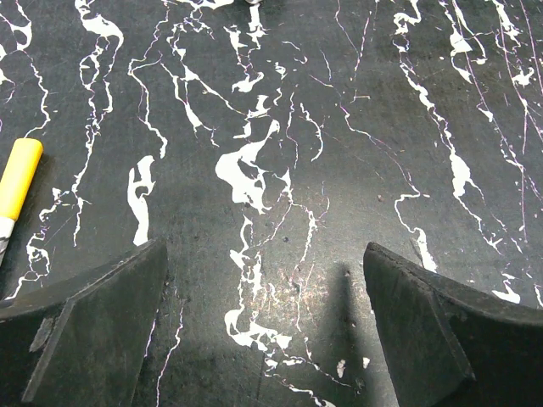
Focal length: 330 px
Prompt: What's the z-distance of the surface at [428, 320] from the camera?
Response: 3.5 inches.

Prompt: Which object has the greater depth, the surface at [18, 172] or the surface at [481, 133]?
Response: The surface at [481, 133].

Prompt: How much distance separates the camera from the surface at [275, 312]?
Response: 6.0 inches.

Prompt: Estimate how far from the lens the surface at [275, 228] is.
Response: 6.7 inches.

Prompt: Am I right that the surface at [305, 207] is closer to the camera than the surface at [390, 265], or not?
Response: No.

